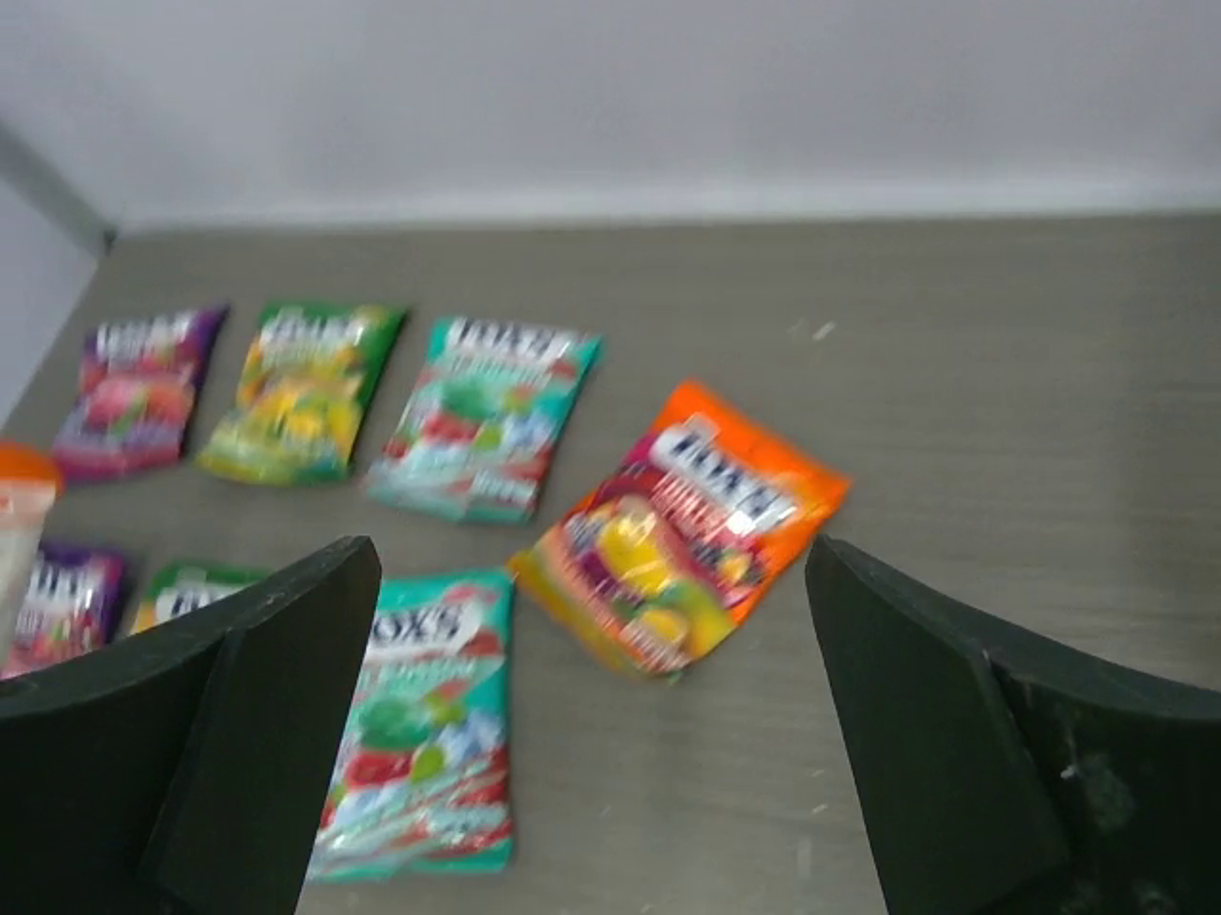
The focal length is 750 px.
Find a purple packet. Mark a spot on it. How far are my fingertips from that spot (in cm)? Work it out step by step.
Where the fingertips would meet: at (589, 555), depth: about 14.9 cm
Purple packet: at (142, 366), depth: about 61.8 cm
Ahead = object depth - fingertip depth = 61.8 - 14.9 = 46.9 cm
Right of the fingertips: about -37.9 cm
Down from the fingertips: about -10.0 cm
Distance = sqrt(ahead^2 + right^2 + down^2) = sqrt(46.9^2 + (-37.9)^2 + (-10.0)^2) = 61.1 cm
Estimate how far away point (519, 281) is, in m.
0.607
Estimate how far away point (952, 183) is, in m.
0.542
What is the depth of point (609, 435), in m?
0.520
